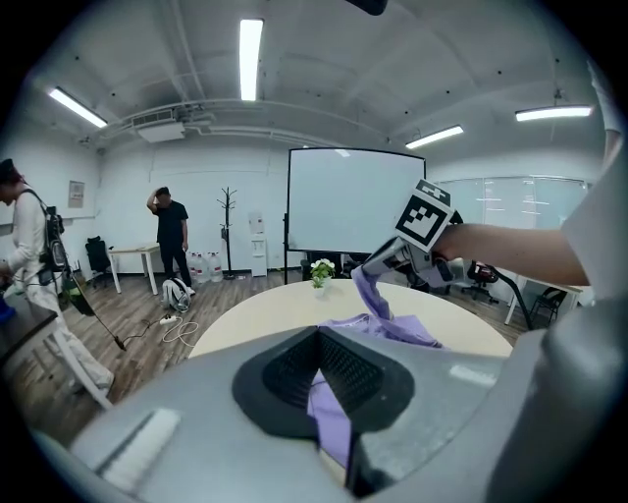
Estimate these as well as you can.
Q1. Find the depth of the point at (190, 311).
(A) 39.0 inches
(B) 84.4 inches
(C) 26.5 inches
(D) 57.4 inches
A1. (D)

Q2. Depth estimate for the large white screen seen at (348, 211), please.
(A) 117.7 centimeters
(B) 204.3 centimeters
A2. (A)

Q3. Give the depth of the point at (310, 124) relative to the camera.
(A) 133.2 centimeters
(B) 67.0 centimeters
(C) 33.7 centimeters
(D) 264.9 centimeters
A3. (D)

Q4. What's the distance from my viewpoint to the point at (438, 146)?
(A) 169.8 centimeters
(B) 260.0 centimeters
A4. (B)

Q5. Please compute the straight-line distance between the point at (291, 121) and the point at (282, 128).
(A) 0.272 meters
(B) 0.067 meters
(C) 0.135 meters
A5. (A)

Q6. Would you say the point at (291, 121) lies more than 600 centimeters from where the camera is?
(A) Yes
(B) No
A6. (B)

